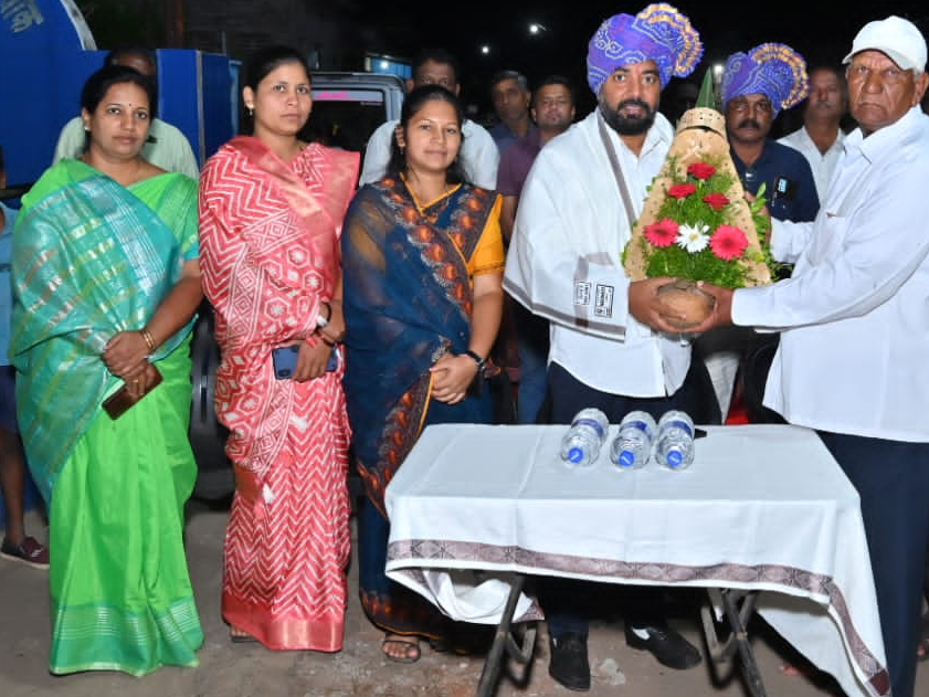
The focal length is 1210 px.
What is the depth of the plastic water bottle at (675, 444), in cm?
311.3
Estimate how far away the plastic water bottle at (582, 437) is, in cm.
316.2
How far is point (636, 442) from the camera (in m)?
3.111
